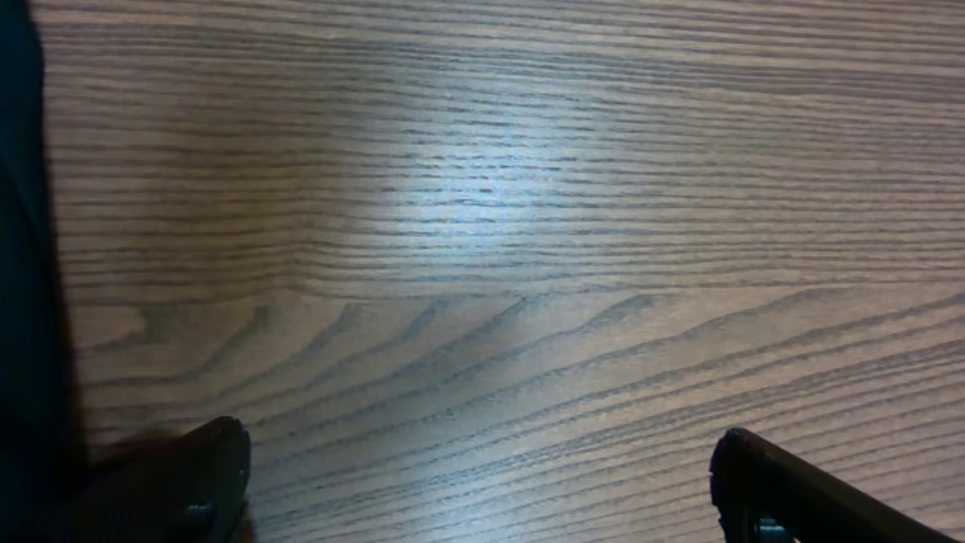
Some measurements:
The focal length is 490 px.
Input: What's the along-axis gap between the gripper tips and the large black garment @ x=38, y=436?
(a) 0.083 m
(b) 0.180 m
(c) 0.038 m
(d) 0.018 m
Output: c
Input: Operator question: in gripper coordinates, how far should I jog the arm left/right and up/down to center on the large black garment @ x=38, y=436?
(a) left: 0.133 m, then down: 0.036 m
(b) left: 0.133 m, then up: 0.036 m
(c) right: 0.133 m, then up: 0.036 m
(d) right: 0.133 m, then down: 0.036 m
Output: a
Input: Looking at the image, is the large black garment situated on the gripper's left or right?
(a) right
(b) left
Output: b
